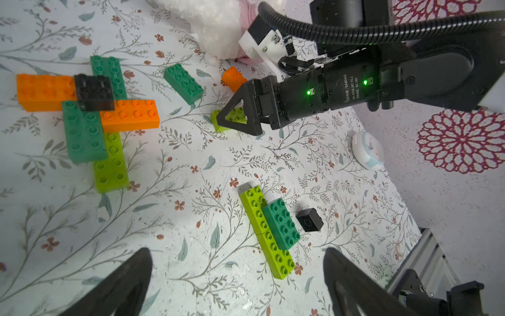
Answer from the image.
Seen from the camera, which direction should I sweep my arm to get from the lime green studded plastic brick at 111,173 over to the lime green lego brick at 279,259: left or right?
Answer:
right
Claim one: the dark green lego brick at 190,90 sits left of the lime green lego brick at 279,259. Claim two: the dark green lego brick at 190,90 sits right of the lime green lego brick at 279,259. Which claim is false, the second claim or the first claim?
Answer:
the second claim
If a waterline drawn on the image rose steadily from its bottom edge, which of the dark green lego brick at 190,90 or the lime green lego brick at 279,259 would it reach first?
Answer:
the lime green lego brick
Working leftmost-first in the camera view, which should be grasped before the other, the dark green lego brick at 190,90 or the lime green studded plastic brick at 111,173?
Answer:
the lime green studded plastic brick
